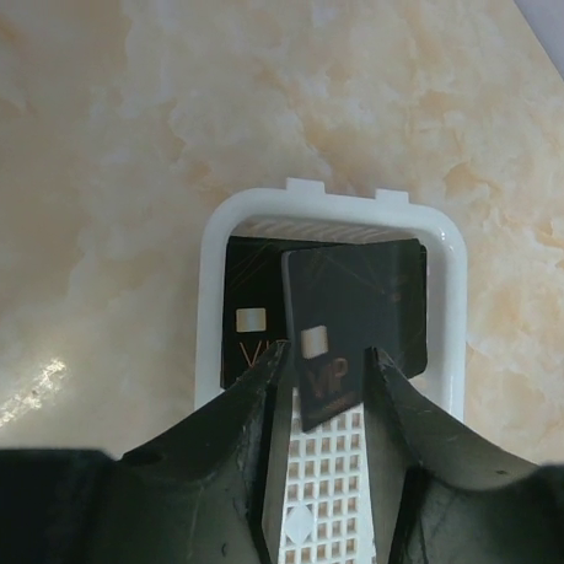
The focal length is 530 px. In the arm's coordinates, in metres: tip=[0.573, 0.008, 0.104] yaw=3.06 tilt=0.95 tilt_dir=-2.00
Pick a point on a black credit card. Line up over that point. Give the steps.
Black credit card: at (353, 285)
Where the gripper would land: (241, 339)
Error right in the image ≈ 0.029 m
Error up in the image ≈ 0.021 m
Image right, in the arm's axes = (cos(yaw), sin(yaw)) = (cos(3.06), sin(3.06)) = (-0.997, 0.082)
Image up, in the arm's axes = (-sin(yaw), cos(yaw)) = (-0.082, -0.997)
Move = error right × image right + error up × image up = 0.029 × (-0.997, 0.082) + 0.021 × (-0.082, -0.997) = (-0.031, -0.019) m
Goal = tip + move = (0.573, 0.008) + (-0.031, -0.019) = (0.542, -0.011) m
Length of the move = √((-0.031)² + (-0.019)²) = 0.036 m
Already lined up (within 0.02 m)? 0.036 ≥ 0.02, so no
